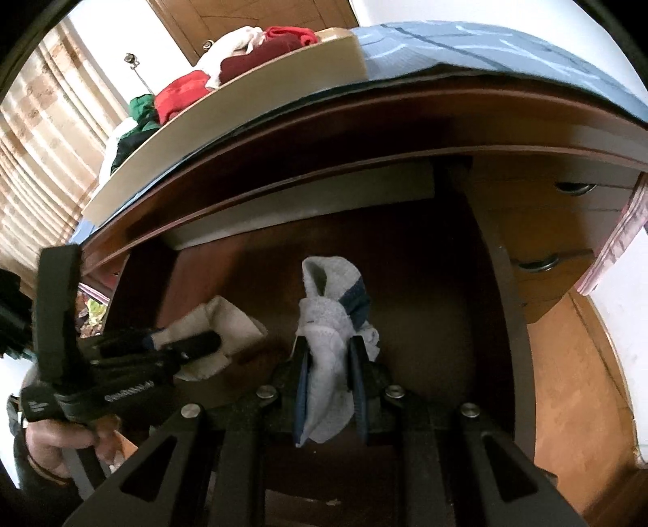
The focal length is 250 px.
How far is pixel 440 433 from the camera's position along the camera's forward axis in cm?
6.2

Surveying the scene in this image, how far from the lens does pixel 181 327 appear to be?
0.538 feet

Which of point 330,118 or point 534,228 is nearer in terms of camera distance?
point 330,118

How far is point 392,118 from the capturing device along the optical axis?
11.3 centimetres

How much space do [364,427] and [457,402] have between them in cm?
12.7

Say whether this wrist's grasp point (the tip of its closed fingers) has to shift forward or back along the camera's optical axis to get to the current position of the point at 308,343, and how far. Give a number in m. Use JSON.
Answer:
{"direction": "back", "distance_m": 0.024}

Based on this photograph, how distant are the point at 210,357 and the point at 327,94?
0.620ft

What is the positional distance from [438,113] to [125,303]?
1.328 ft

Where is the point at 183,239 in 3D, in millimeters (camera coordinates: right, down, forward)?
(-226, -63, 343)

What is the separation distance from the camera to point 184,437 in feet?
0.173

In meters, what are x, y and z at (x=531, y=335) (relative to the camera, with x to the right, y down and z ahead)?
(0.689, 0.186, 0.612)

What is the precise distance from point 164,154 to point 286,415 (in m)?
0.186

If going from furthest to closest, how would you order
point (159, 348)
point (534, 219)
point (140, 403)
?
point (534, 219)
point (159, 348)
point (140, 403)

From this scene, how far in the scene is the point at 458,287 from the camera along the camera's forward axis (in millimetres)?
191

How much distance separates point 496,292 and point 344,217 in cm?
19.2

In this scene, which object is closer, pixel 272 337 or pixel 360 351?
pixel 360 351

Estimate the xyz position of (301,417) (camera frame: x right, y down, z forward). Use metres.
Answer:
(-0.009, 0.047, 0.076)

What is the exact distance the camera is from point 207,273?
0.310m

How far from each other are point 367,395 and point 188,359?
0.432 feet

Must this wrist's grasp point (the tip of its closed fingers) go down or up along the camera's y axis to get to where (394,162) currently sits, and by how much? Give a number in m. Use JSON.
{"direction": "up", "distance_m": 0.116}

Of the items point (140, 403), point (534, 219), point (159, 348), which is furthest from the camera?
point (534, 219)

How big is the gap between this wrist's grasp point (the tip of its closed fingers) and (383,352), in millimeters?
78

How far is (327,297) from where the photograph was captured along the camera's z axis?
0.383 ft

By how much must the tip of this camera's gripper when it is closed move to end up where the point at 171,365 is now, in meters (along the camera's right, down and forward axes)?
(-0.104, 0.021, 0.005)

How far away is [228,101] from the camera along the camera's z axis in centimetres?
11.4

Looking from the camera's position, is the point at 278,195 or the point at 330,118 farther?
the point at 278,195

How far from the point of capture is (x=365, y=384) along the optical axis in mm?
83
